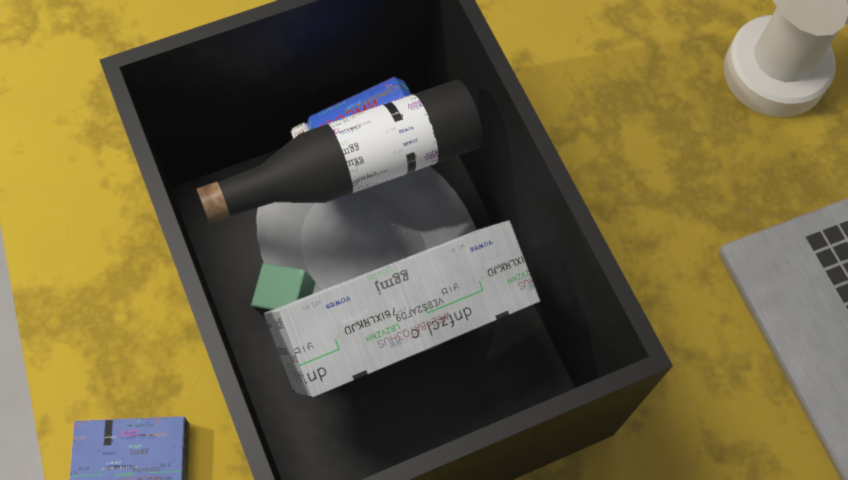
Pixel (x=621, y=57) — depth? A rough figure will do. 44 inches
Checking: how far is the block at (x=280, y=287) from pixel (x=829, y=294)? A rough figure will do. 20 inches
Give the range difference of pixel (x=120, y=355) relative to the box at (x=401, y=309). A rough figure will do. 7 inches
